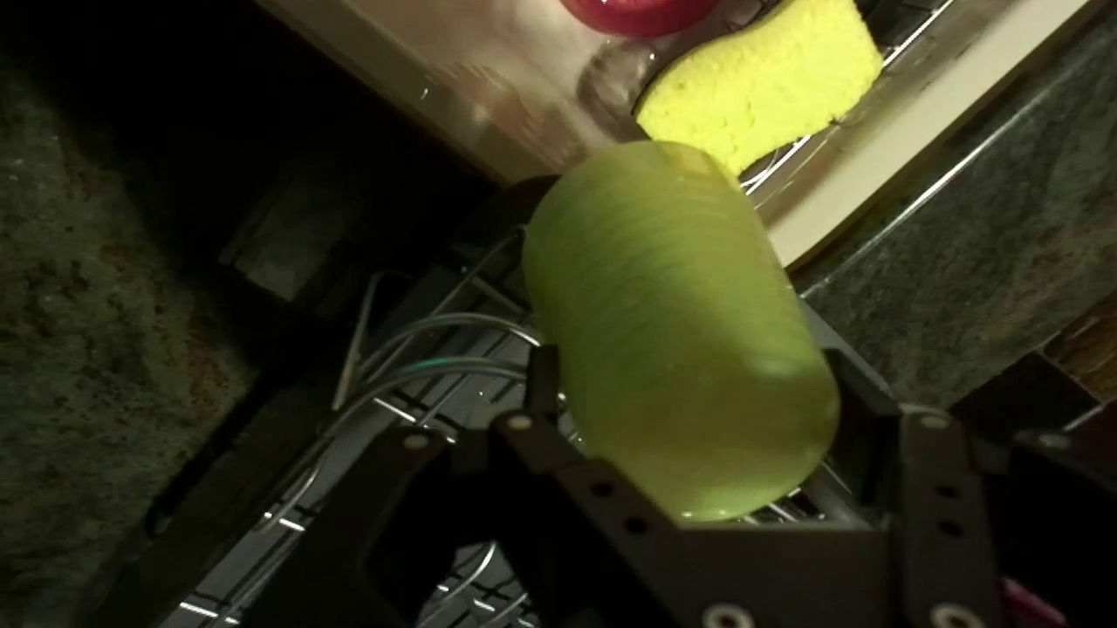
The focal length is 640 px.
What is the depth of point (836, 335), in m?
0.319
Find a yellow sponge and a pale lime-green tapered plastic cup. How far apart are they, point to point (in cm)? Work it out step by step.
Yellow sponge: pixel (754, 92), depth: about 32.7 cm
Pale lime-green tapered plastic cup: pixel (700, 386), depth: about 13.1 cm
Difference in the image plane: about 14.6 cm
Depth difference = 32.7 - 13.1 = 19.6 cm
Straight-line distance = sqrt(difference in the image plane^2 + depth difference^2) = sqrt(14.6^2 + 19.6^2) = 24.4 cm
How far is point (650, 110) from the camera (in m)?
0.325
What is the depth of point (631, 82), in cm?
46.9
